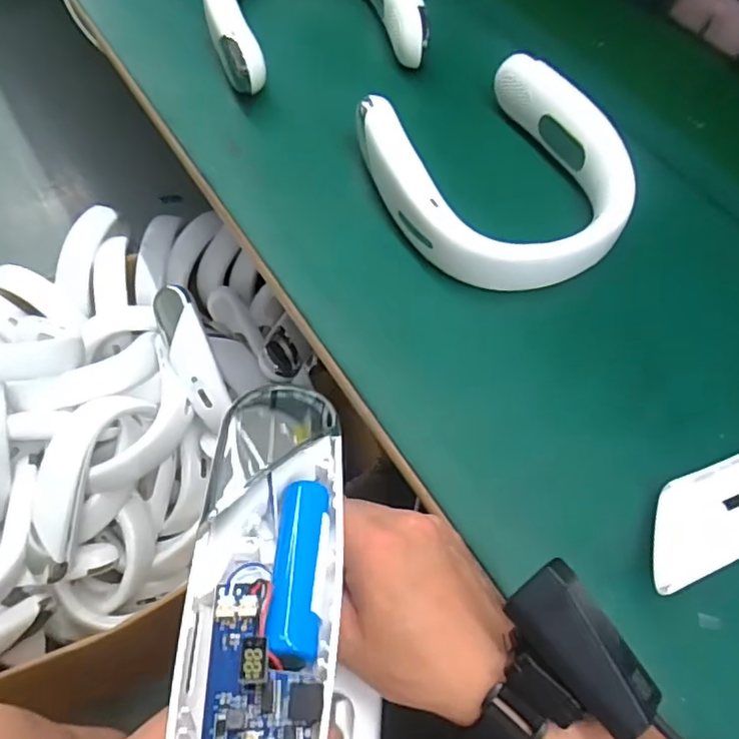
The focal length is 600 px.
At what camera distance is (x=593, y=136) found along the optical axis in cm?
46.4

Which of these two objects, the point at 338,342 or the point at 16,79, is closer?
the point at 338,342

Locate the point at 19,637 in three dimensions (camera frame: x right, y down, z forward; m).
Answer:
(-0.384, 0.294, 0.656)

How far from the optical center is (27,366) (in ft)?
2.204

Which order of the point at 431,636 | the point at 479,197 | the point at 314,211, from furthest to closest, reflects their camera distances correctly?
1. the point at 479,197
2. the point at 314,211
3. the point at 431,636

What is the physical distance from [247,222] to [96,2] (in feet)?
1.103

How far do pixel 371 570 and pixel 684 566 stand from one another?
177 mm

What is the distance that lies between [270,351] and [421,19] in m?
0.376

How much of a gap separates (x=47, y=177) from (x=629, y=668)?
174.5 cm

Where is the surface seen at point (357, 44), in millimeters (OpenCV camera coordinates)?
(-12, -332, 610)

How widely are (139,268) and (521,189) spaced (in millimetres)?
568

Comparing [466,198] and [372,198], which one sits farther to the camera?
[466,198]

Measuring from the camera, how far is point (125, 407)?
69.0 centimetres

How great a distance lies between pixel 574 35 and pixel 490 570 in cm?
55.9

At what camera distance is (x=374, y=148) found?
0.461m

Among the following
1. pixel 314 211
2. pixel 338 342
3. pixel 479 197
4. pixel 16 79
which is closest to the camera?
pixel 338 342

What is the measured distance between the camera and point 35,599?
2.210 feet

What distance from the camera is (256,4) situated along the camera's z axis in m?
0.629

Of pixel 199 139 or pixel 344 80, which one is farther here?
pixel 344 80

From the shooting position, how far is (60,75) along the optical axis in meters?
1.936

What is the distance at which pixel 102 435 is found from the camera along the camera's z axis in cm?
68.1

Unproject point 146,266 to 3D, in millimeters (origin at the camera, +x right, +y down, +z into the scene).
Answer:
(-320, -147, 856)

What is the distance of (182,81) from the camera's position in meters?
0.561
